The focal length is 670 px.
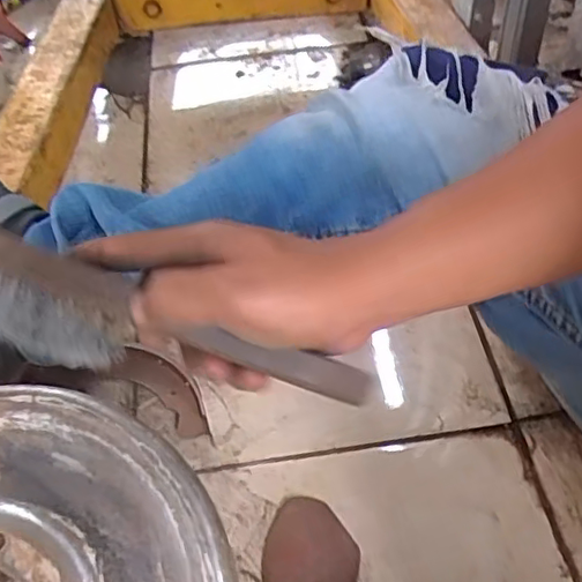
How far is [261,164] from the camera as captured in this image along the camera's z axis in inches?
21.27

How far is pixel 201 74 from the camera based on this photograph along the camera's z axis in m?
1.198

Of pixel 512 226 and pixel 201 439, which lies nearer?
pixel 512 226

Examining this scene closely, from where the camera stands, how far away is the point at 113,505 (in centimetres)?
35.6

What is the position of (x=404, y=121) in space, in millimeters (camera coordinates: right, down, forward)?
(80, -119, 471)

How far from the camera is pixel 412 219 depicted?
31.6 centimetres

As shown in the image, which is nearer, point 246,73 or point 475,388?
point 475,388

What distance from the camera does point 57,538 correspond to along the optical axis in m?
0.342

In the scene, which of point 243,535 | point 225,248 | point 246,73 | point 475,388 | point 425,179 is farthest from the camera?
point 246,73

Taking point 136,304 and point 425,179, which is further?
point 425,179

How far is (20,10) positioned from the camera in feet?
4.271

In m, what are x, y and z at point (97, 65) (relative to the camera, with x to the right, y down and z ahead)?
(-0.280, -0.328, 0.992)

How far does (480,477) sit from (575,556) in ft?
0.359

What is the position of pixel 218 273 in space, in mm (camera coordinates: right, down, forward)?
(-31, -8, 290)

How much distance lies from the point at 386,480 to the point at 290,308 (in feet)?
1.401

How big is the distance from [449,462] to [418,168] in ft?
1.148

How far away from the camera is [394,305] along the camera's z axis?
321 mm

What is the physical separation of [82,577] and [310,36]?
123.0 cm

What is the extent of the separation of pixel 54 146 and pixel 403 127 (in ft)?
1.689

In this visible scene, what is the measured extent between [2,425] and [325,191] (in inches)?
10.76

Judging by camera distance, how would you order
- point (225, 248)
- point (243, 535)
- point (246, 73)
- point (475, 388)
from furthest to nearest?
point (246, 73), point (475, 388), point (243, 535), point (225, 248)

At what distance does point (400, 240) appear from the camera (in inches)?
12.31

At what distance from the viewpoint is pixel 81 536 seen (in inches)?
13.50
